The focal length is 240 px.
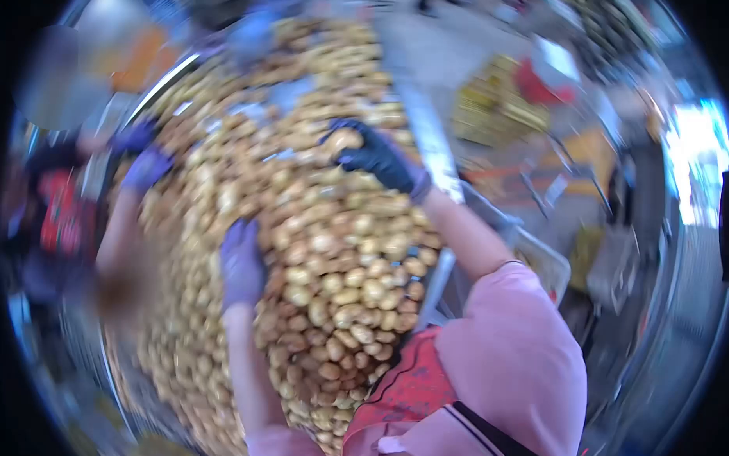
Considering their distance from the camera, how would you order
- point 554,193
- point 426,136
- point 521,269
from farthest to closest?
point 554,193
point 426,136
point 521,269

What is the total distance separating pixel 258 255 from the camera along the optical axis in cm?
35.3

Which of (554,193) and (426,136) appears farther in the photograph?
(554,193)

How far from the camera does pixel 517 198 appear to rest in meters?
1.213

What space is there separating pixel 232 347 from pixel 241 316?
5.4cm

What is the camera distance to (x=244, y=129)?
45.0cm

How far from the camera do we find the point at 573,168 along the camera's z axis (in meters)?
0.677

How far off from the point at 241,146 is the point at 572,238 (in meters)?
2.301

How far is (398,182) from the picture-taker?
329 mm

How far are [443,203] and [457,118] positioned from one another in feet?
4.030

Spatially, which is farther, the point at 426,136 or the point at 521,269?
the point at 426,136

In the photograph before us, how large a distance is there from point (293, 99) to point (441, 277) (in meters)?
0.519

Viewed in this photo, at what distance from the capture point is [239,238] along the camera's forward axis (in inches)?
14.12

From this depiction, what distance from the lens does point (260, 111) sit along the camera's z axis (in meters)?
0.476

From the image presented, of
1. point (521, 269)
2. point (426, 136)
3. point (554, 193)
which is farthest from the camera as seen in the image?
point (554, 193)

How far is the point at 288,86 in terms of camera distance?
19.08 inches

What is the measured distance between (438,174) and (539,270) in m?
0.988

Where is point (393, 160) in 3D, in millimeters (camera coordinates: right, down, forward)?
(38, -87, 306)

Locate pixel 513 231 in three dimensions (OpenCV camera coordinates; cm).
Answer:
(52.4, 1.3, 73.4)

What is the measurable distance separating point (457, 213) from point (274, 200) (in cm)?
34.2

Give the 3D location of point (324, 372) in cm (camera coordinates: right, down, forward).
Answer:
(-7.9, 28.3, 41.1)

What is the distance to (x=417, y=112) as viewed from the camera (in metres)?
0.472
